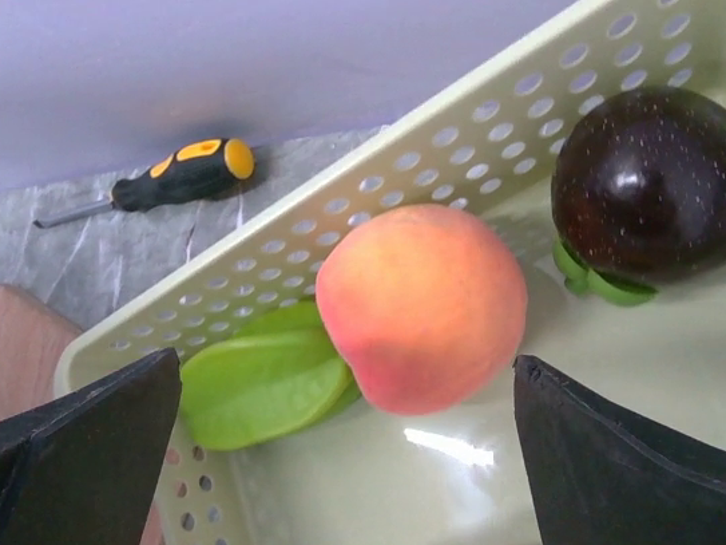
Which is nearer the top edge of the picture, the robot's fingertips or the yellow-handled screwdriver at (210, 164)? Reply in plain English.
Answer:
The yellow-handled screwdriver at (210, 164) is nearer the top of the picture than the robot's fingertips.
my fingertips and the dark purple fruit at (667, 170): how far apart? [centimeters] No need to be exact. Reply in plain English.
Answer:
Right now, the dark purple fruit at (667, 170) is 11 centimeters from the gripper tips.
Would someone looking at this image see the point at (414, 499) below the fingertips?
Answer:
Yes.
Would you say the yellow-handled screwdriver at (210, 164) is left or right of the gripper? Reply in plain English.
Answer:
Horizontally, the yellow-handled screwdriver at (210, 164) is offset from the gripper to the left.
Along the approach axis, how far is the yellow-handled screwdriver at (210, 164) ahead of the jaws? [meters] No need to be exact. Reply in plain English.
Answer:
The yellow-handled screwdriver at (210, 164) lies ahead of the gripper tips, along the gripper axis, by 0.16 meters.
